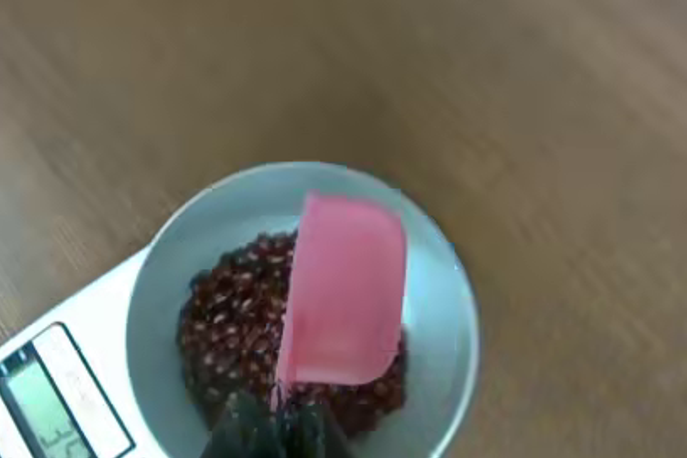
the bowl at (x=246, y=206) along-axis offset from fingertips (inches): 5.1
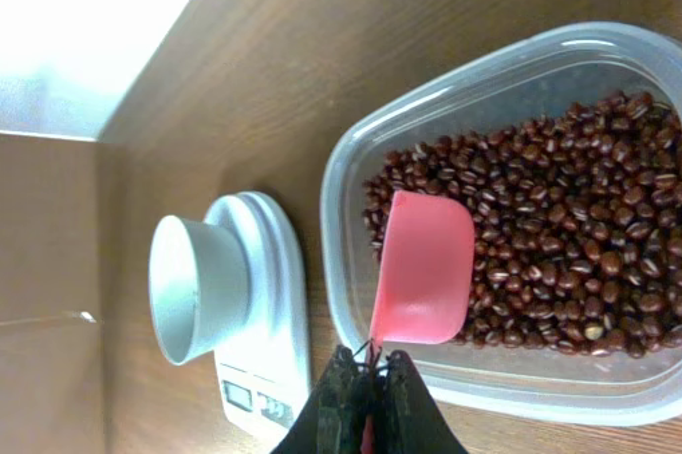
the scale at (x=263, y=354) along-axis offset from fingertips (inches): 8.2
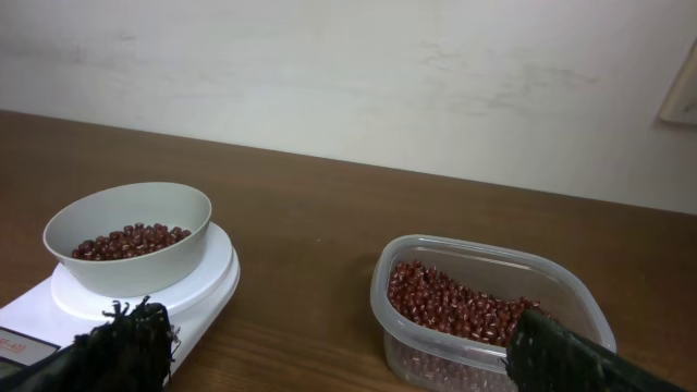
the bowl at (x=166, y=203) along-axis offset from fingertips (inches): 9.2
